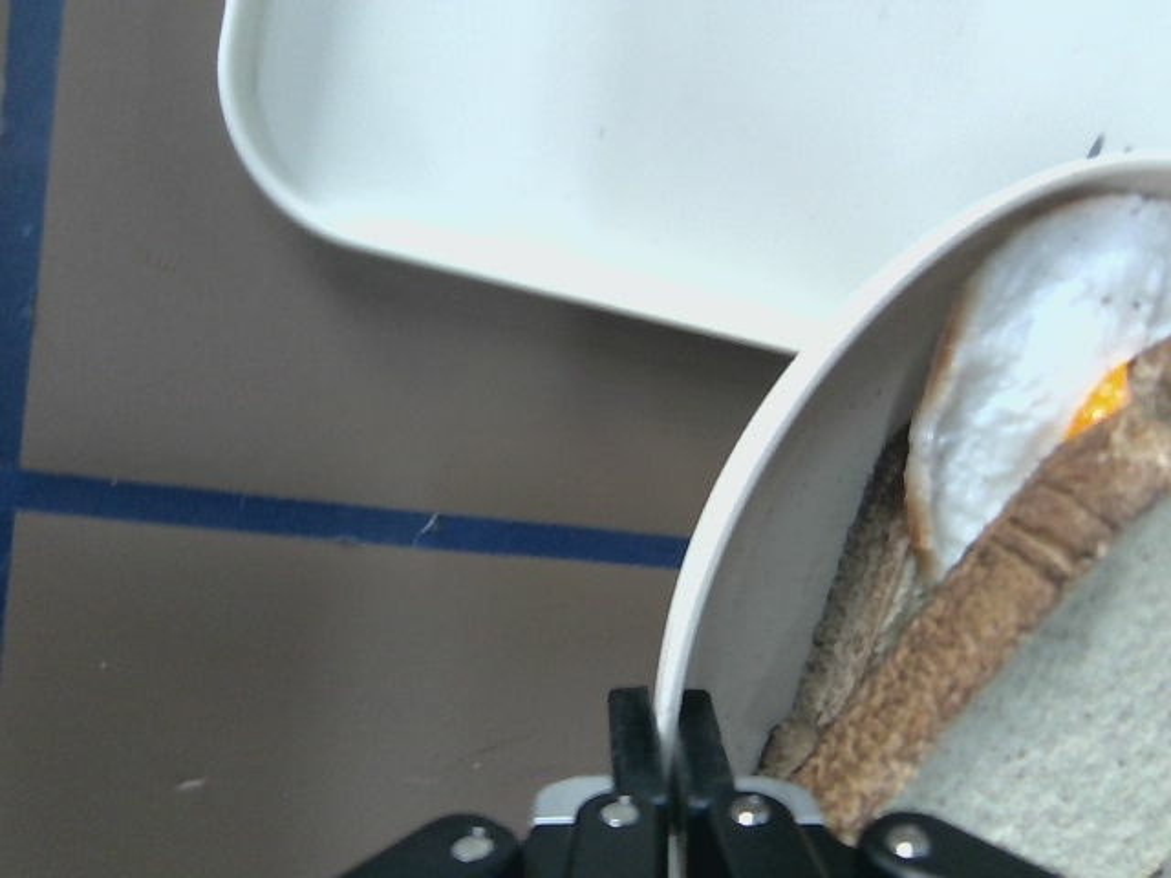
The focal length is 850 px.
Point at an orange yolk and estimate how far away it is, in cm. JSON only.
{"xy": [1107, 397], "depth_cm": 15.6}
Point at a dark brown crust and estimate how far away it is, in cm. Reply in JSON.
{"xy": [1104, 476], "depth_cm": 14.8}
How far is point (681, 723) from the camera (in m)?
0.142
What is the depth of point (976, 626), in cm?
15.0
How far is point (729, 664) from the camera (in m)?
0.170
